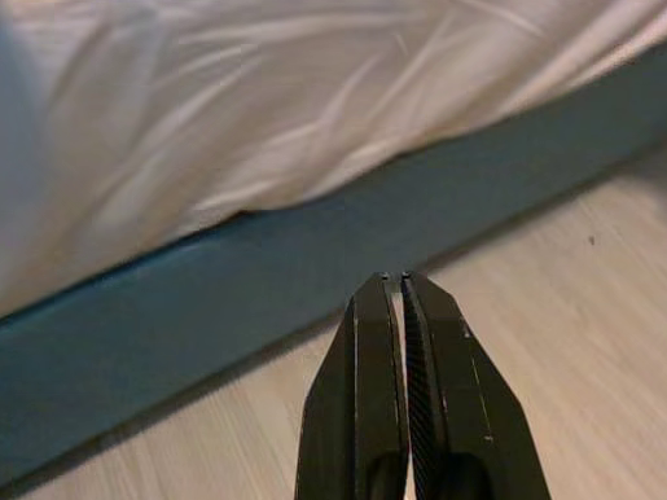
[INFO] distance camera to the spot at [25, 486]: 51.4 centimetres
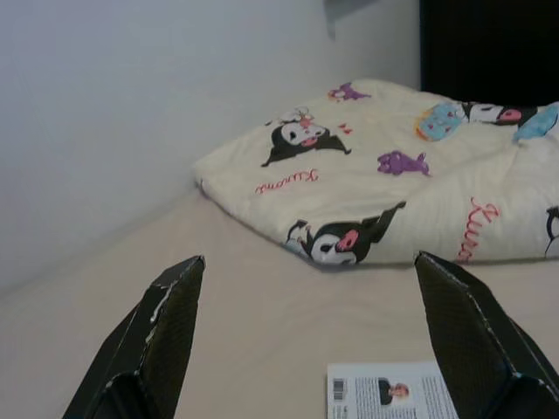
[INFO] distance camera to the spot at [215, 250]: 74.3 centimetres
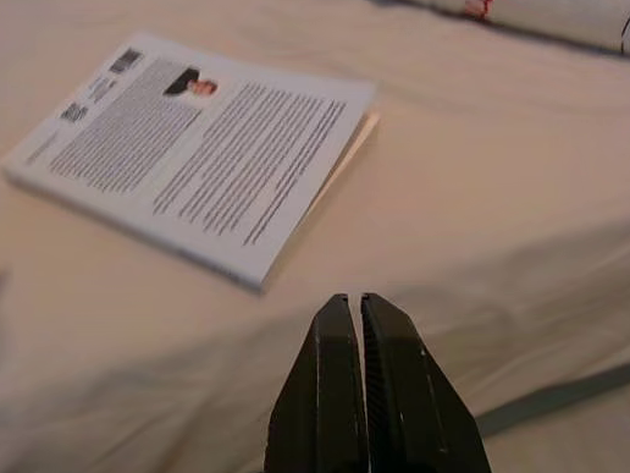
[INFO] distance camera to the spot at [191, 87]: 33.8 centimetres
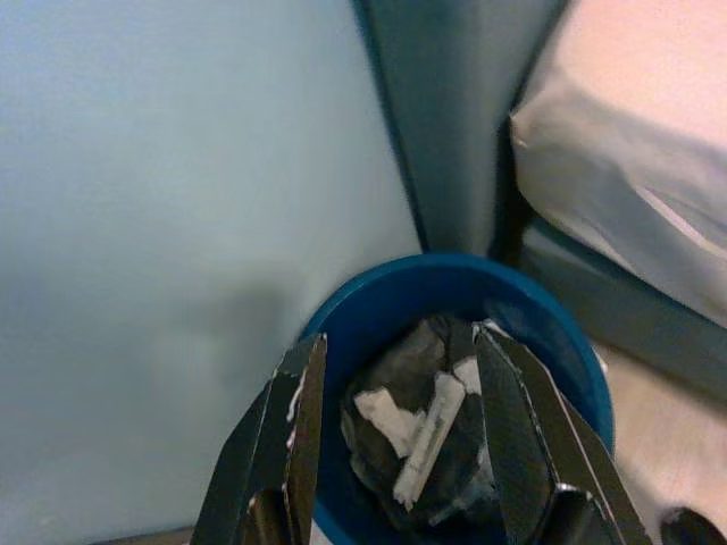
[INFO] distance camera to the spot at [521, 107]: 39.1 centimetres
